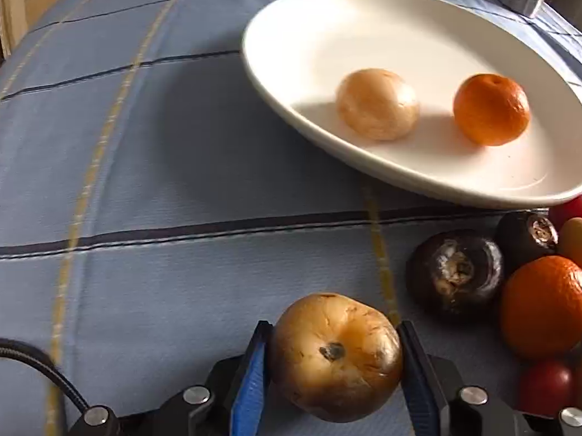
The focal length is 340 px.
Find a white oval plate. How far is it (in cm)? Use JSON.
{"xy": [306, 40], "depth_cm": 22.5}
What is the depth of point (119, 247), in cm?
14.5
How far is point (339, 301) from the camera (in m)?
0.11
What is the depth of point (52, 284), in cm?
13.0
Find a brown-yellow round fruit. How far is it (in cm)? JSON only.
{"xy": [334, 358], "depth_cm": 9.9}
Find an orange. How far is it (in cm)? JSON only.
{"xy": [548, 297], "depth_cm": 11.6}
